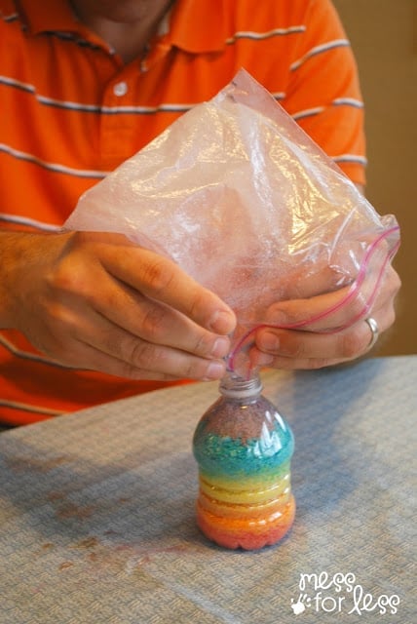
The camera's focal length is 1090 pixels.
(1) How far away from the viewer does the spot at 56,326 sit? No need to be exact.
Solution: 0.76m
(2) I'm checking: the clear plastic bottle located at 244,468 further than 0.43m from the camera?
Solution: Yep
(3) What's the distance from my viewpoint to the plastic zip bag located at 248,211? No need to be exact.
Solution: 0.72m
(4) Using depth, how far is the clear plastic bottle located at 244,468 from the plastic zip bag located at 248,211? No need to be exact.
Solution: 0.17m
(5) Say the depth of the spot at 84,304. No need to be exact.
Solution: 0.73m
